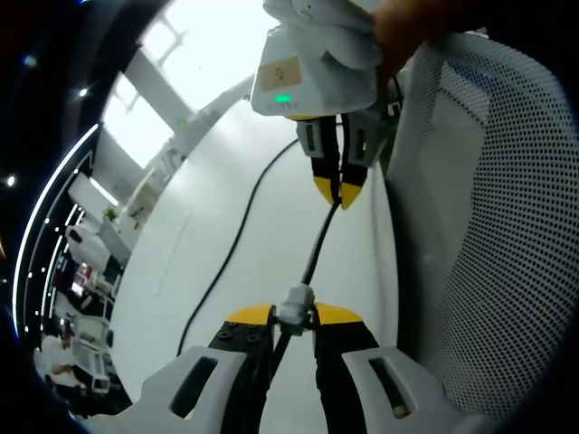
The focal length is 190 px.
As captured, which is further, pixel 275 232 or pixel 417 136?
pixel 275 232

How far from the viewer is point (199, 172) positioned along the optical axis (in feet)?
2.566

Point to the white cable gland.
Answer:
(296,306)

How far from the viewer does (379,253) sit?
0.736ft

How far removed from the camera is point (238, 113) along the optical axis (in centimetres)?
118.5

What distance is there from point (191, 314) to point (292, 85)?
0.409 m

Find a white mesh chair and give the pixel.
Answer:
(507, 226)

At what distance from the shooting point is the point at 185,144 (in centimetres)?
129.8

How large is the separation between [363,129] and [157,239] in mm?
783

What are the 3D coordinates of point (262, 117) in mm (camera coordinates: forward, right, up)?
(802, -140, 480)

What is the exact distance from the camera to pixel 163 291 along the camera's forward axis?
0.409 metres

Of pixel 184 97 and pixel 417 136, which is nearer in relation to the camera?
pixel 417 136

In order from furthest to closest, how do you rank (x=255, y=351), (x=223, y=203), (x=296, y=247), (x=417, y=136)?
(x=223, y=203) > (x=296, y=247) > (x=417, y=136) > (x=255, y=351)

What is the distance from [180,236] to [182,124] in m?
2.422

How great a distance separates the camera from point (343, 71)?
0.068 meters

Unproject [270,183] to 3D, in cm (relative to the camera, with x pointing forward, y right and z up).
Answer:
(42.8, -4.9, 8.0)

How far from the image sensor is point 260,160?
52.7cm

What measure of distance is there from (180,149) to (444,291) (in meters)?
1.649

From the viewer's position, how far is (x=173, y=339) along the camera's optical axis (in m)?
0.298
